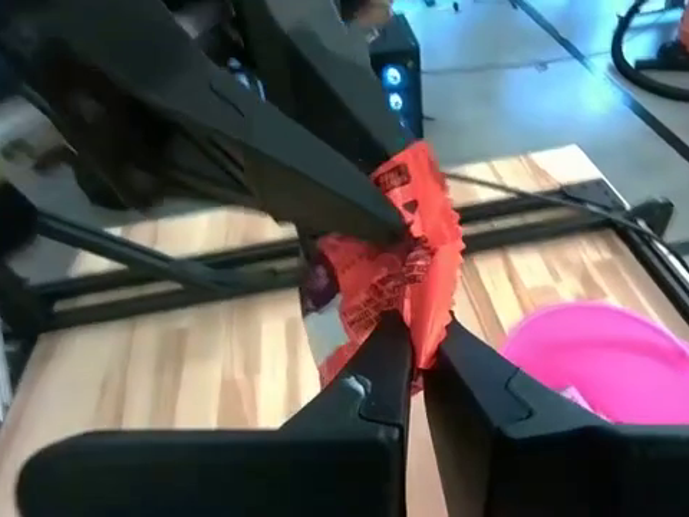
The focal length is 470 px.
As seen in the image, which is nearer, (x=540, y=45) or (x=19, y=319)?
(x=19, y=319)

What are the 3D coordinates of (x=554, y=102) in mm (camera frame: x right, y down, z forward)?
(1139, -843, 2437)

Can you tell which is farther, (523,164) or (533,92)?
(533,92)

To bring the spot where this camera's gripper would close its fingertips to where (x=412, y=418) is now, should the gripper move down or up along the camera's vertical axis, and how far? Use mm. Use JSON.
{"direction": "down", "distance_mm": 133}

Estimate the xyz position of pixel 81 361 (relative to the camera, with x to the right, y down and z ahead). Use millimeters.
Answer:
(-302, 118, 558)

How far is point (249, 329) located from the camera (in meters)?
0.550

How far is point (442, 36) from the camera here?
3.306 metres

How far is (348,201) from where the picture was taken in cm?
9.7

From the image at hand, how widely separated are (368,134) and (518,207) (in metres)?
0.544

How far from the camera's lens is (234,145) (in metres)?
0.098

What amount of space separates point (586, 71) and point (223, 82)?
312.3 centimetres

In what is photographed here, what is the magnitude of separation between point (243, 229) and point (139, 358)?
0.221 meters

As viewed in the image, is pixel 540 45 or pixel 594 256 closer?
pixel 594 256

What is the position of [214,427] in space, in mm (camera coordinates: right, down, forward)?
(-127, 166, 470)

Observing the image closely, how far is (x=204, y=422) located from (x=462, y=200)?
0.422 metres

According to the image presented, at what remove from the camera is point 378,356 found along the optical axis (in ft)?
0.260

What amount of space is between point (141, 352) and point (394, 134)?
20.81 inches

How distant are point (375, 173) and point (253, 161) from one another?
0.086 ft

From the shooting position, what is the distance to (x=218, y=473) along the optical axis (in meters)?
0.035

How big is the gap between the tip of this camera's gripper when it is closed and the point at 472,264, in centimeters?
47.7

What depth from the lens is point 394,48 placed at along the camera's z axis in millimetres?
1969

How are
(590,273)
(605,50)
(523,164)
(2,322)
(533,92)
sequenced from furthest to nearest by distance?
(605,50) → (533,92) → (523,164) → (2,322) → (590,273)

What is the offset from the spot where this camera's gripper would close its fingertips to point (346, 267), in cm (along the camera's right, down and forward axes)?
(-1.8, -1.6, 0.8)

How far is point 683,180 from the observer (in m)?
1.836

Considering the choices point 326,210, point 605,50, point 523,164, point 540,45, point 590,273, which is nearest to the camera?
point 326,210

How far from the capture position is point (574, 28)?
10.202 feet

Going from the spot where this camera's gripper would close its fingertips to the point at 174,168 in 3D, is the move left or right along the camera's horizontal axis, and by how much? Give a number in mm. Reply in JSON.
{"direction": "left", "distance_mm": 63}
